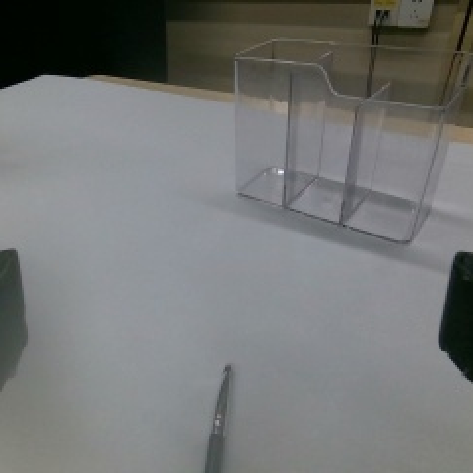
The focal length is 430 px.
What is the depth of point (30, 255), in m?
0.279
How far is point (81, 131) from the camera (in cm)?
46.2
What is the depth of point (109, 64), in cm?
135.3
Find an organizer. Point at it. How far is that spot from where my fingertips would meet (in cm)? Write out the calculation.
Where the fingertips would meet: pixel (225, 268), depth ≈ 11.2 cm
Organizer: pixel (347, 107), depth ≈ 23.9 cm
Ahead = object depth - fingertip depth = 23.9 - 11.2 = 12.7 cm
Right of the fingertips ≈ 7.9 cm
Down from the fingertips ≈ -8.1 cm
Total distance = √(ahead² + right² + down²) = √(12.7² + 7.9² + (-8.1)²) = 17.0 cm
